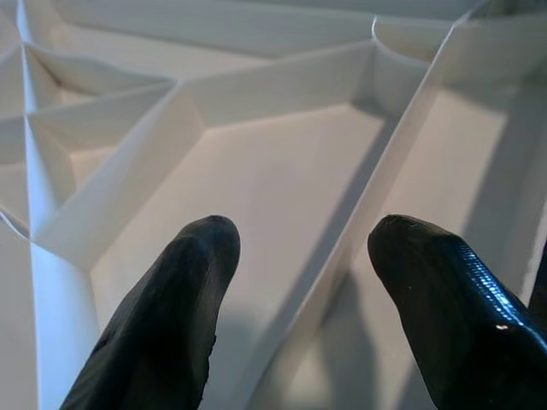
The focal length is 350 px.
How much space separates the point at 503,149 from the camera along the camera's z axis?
145 mm

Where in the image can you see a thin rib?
(367,206)

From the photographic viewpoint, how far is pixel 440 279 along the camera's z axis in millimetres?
67

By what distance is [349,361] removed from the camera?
0.371 ft

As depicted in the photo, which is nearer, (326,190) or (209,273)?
(209,273)

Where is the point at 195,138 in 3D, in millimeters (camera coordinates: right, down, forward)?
(-45, -37, 193)

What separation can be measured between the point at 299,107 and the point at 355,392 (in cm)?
13.3

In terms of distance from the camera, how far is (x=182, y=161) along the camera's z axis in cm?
18.7

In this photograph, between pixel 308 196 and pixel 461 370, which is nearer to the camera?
pixel 461 370

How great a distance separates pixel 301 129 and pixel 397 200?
0.209 ft

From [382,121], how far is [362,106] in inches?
0.57

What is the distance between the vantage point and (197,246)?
76 mm

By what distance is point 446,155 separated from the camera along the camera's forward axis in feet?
0.490

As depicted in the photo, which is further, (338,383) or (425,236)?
(338,383)

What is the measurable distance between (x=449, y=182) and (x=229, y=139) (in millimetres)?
110

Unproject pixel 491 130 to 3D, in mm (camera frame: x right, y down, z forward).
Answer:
(94, -33, 151)

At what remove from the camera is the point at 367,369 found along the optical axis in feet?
0.362

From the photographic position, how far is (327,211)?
14.7 centimetres
